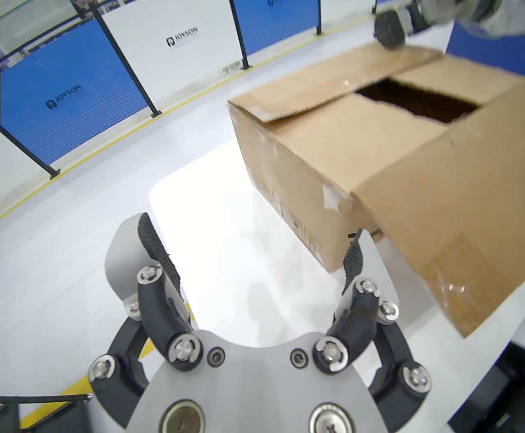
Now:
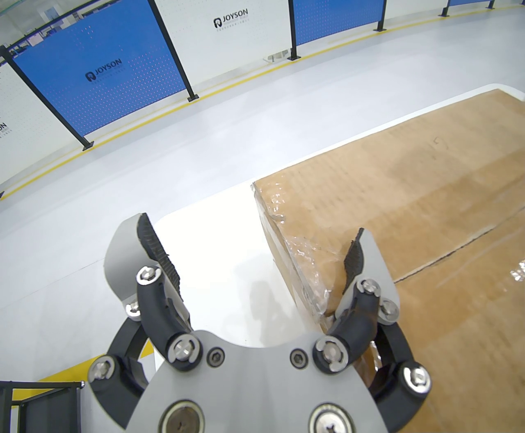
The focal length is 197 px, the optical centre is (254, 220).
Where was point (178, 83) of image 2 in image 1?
[140, 101]
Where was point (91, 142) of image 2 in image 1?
[57, 170]
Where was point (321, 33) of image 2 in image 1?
[267, 42]
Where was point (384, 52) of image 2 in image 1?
[325, 52]
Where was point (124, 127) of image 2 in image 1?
[91, 150]
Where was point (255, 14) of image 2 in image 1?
[204, 31]
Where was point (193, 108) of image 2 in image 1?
[157, 123]
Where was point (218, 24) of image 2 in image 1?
[171, 43]
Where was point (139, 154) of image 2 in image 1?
[111, 172]
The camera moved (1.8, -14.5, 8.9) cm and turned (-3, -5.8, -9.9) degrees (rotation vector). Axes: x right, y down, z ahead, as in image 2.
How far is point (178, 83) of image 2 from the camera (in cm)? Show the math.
In image 1: (140, 101)
Lens distortion: too large to triangulate
Depth by eye ~ 221.6 cm
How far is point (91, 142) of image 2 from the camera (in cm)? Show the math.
In image 1: (57, 170)
Lens distortion: too large to triangulate
Depth by eye ~ 223.1 cm
